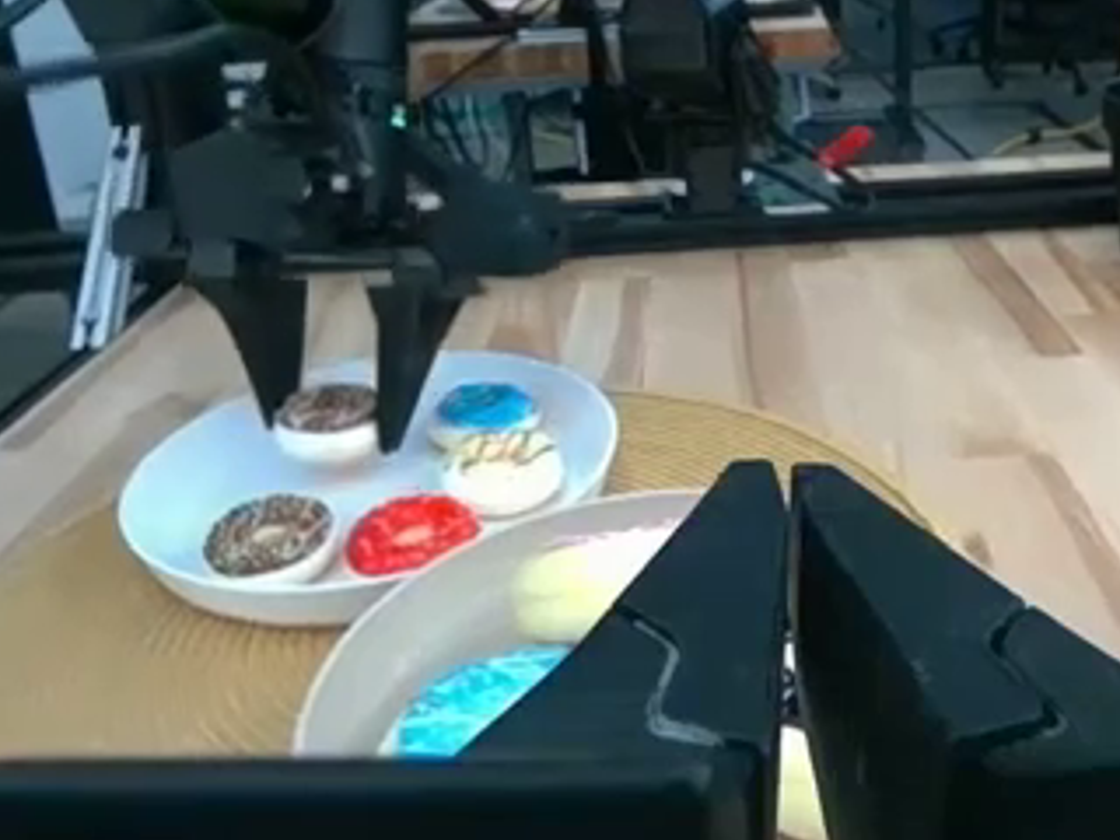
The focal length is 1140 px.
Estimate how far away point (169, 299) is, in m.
0.737
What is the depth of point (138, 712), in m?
0.347
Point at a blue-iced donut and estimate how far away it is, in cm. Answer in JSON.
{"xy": [484, 673], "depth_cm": 30.5}
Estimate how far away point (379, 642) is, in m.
0.334
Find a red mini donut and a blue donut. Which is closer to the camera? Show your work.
Red mini donut: at (414, 526), depth ≈ 40.9 cm
Blue donut: at (484, 407), depth ≈ 50.0 cm
Compare the depths: 40.9 < 50.0
Answer: red mini donut
